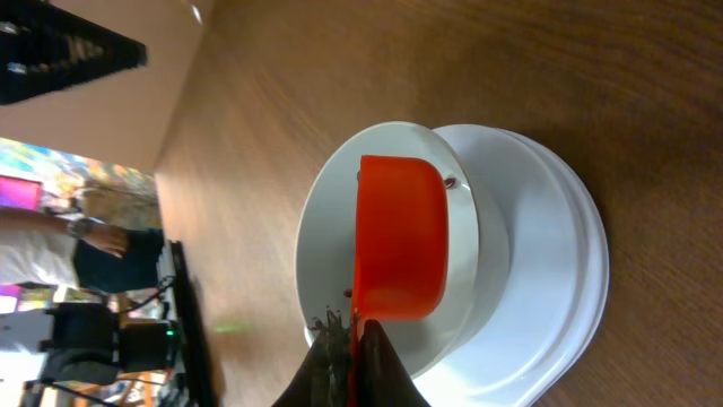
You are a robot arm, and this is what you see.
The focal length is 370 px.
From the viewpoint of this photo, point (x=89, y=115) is 0.792 m away.
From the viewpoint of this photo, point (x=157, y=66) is 0.792 m away.
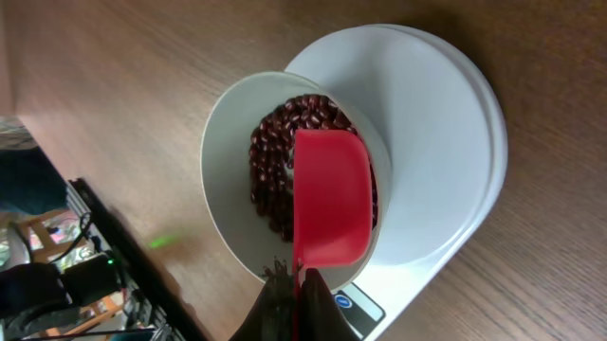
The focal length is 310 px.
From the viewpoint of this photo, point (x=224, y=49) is 0.281 m away.
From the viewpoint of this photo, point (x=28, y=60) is 0.603 m away.
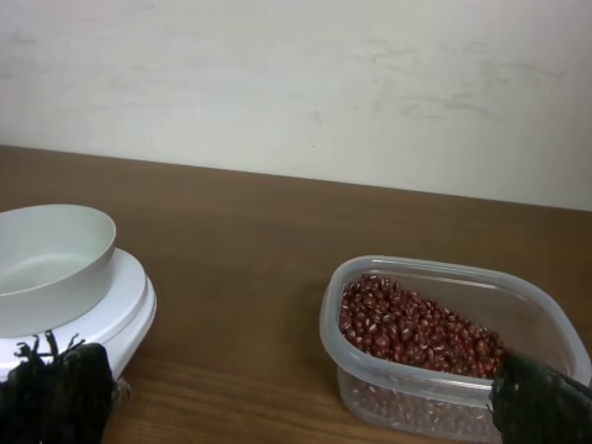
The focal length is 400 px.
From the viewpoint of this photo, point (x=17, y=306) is 0.250 m away.
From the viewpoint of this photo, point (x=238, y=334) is 0.336 m away.
